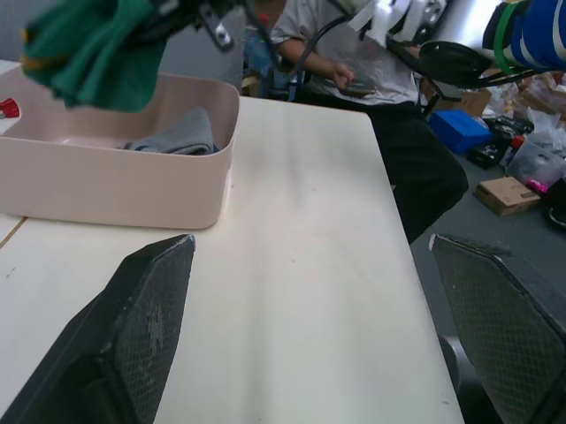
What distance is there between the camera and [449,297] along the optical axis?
90 mm

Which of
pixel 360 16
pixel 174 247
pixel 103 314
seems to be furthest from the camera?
pixel 360 16

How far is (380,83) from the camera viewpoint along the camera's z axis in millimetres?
973

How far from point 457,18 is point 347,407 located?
34.3cm

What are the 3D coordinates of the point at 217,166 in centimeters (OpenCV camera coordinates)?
(-6.0, -4.1, 32.0)

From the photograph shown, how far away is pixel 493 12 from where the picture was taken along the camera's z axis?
0.303 metres

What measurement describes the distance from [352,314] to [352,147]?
0.303 metres

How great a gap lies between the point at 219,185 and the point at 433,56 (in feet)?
0.826

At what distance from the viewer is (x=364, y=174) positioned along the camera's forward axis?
18.94 inches

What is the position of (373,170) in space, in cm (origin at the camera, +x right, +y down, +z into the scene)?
(12.8, -5.9, 49.3)

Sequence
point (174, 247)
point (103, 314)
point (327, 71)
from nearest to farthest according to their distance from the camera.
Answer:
point (103, 314) < point (174, 247) < point (327, 71)

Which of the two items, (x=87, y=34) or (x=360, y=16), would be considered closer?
(x=87, y=34)

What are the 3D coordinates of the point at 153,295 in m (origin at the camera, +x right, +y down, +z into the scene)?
(-0.026, 0.017, 0.069)

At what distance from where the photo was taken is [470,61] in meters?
0.337

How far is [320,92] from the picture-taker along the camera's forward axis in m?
1.003

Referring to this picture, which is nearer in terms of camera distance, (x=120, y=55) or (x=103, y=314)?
(x=103, y=314)

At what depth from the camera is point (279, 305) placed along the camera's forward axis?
30.0cm

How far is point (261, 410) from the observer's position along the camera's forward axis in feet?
0.767

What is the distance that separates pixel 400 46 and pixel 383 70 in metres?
0.649

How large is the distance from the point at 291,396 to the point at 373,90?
0.906 metres

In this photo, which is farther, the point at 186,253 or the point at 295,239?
the point at 295,239

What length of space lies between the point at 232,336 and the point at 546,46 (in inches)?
13.60

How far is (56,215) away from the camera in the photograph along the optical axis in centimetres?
34.2
